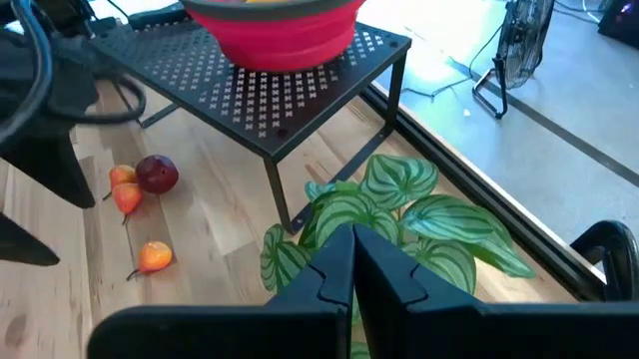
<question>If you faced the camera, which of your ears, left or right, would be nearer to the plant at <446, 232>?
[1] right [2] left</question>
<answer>[2]</answer>
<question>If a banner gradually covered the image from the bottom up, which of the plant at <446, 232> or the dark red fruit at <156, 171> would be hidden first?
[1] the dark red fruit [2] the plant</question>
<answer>[2]</answer>
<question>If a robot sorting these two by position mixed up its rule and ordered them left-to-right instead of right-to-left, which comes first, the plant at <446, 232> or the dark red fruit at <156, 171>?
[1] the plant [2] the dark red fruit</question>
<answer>[2]</answer>
